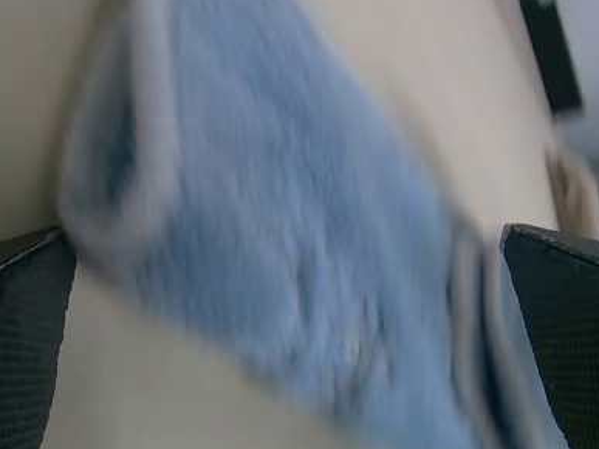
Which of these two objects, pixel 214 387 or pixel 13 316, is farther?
pixel 214 387

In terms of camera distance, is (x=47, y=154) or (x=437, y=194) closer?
(x=47, y=154)

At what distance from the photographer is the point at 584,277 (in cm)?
8.2

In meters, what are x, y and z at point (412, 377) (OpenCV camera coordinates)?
(0.033, 0.045, 0.187)

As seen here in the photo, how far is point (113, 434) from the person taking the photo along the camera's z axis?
0.095 metres

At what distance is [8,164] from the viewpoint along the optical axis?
8.8 cm

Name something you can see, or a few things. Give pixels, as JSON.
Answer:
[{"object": "towel", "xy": [280, 225]}]

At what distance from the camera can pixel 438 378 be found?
0.208m

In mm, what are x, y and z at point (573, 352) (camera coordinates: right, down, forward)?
(36, 17, 86)

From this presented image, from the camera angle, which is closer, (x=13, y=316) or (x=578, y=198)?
(x=13, y=316)

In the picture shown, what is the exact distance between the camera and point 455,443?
211 millimetres

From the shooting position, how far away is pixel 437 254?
0.802 ft

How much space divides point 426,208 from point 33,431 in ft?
0.628

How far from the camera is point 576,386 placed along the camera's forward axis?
0.085 m

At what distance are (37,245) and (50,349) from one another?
0.047 feet

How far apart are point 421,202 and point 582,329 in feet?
0.520

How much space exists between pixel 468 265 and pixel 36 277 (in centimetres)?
22.2

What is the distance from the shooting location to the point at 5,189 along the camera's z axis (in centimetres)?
8.7
